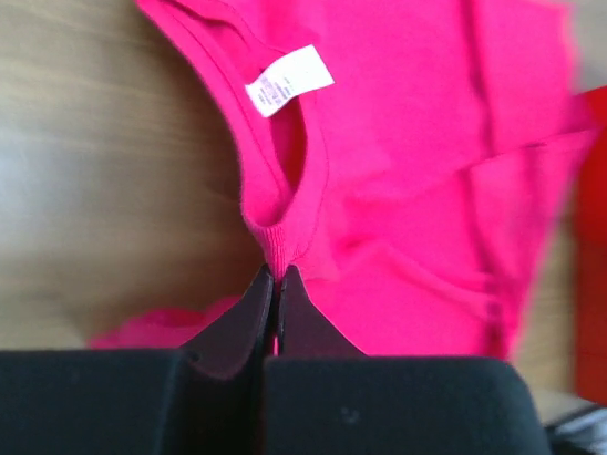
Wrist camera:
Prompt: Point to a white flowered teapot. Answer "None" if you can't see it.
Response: None

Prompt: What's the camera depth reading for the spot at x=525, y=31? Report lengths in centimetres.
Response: 48.6 cm

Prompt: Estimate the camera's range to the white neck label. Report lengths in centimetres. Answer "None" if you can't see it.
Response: 21.3 cm

